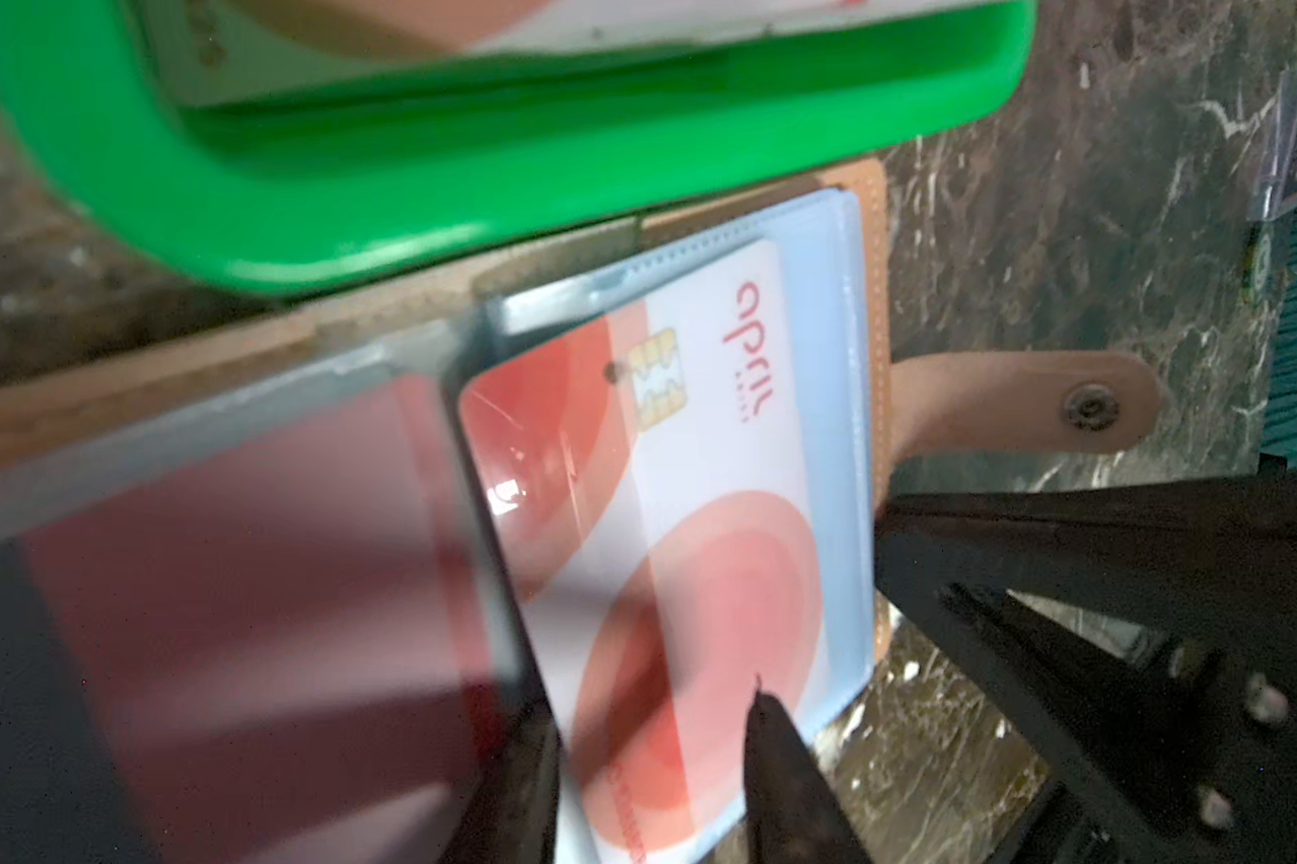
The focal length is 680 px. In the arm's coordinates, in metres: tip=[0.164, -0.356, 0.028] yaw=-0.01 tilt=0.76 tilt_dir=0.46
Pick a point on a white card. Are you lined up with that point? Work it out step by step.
White card: at (704, 514)
Spot straight below the gripper: (624, 715)
Offset right in the picture ≈ 0.015 m
Offset up in the picture ≈ 0.025 m
Picture right, in the arm's axes = (cos(yaw), sin(yaw)) = (cos(-0.01), sin(-0.01)) = (1.000, -0.010)
Picture up, in the arm's axes = (-sin(yaw), cos(yaw)) = (0.010, 1.000)
Move = offset right × picture right + offset up × picture up = 0.015 × (1.000, -0.010) + 0.025 × (0.010, 1.000) = (0.015, 0.025) m
New position = tip + move = (0.164, -0.356) + (0.015, 0.025) = (0.179, -0.331) m
Distance to move = √(0.015² + 0.025²) = 0.029 m
Lined up (within 0.02 m)? 0.029 ≥ 0.02, so no
